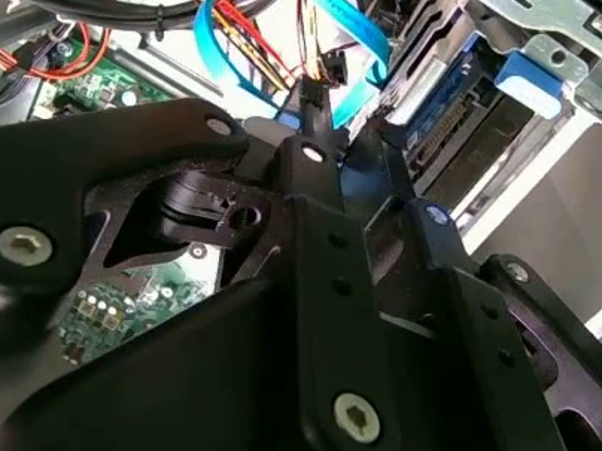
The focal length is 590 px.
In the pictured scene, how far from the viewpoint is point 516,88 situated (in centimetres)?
14.4

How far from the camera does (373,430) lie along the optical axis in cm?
6.6

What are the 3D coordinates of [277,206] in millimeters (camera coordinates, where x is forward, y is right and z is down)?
(104, -4, -4)

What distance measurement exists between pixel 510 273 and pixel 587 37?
0.189ft

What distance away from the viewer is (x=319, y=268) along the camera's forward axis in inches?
3.37

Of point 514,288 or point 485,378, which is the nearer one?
point 485,378

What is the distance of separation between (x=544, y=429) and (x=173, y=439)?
0.156 ft

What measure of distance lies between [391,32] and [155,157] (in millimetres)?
194

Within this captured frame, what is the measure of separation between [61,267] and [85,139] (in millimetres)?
28

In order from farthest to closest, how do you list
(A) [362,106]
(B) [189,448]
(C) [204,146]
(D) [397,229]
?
(A) [362,106] > (D) [397,229] > (C) [204,146] > (B) [189,448]

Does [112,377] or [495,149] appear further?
[495,149]

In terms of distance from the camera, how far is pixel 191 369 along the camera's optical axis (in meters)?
0.071

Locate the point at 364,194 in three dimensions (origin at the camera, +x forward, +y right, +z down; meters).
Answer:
(0.146, 0.016, -0.008)

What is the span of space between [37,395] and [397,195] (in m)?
0.090

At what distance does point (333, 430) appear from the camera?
0.064 metres

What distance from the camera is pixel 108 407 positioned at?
6.3cm

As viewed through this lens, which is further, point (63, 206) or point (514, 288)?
point (514, 288)

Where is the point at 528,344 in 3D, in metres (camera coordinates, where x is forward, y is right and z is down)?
(0.113, 0.043, 0.022)

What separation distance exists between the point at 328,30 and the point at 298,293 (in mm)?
226

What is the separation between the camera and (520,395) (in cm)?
8.2

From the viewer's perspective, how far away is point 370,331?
0.079 metres

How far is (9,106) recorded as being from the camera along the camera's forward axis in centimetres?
33.9

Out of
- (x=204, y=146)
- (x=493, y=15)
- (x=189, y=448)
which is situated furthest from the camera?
(x=493, y=15)
